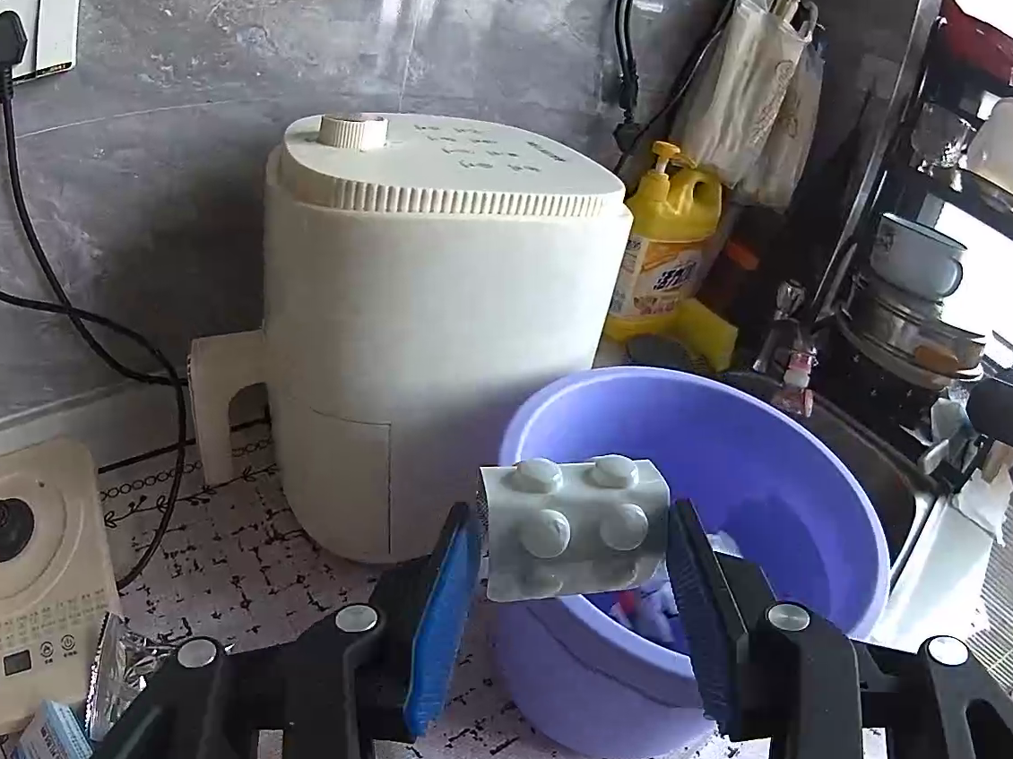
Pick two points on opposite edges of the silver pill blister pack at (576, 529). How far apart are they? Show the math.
Real span ~ 3.1 cm
Edges: (573, 462), (579, 594)
Span in pixels = sqrt((579 - 573)**2 + (594 - 462)**2) = 132 px
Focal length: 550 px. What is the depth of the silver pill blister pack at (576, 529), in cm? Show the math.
Distance = focal length * real span / span in pixels = 550 * 3.1 / 132 = 12.9 cm
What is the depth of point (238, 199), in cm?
34.2
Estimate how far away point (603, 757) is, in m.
0.27
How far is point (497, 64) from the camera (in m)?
0.42
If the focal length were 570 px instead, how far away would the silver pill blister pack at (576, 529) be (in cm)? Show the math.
Distance = focal length * real span / span in pixels = 570 * 3.1 / 132 = 13.4 cm
